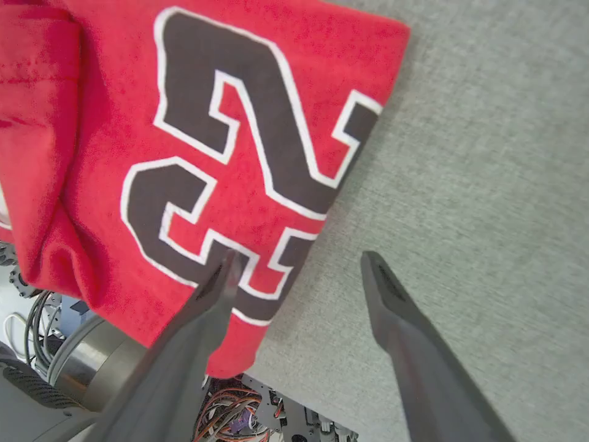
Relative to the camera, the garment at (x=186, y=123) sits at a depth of 10.0 cm.
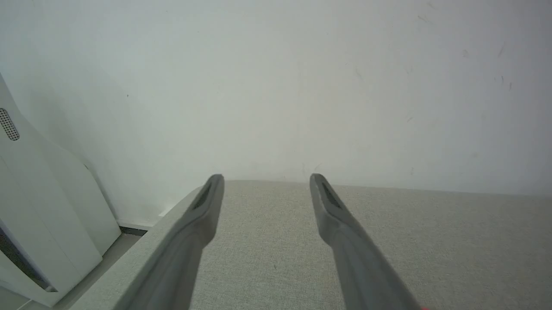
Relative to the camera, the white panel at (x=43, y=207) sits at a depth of 64.9 cm.
